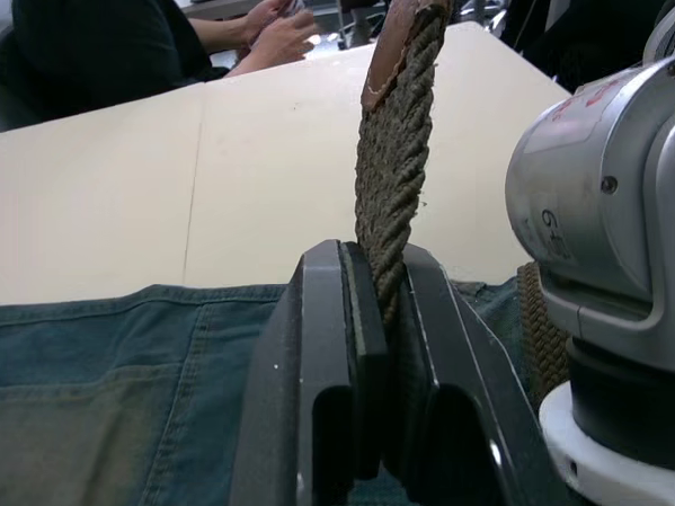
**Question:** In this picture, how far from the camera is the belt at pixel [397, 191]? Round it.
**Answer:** About 7 cm.

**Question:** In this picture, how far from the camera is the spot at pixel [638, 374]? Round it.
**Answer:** About 13 cm.

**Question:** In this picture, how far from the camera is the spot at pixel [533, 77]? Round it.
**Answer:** About 53 cm.

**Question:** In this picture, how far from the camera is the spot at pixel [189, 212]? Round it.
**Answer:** About 46 cm.

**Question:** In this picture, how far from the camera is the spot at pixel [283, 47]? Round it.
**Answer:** About 88 cm.

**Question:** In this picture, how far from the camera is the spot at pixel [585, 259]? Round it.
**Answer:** About 13 cm.

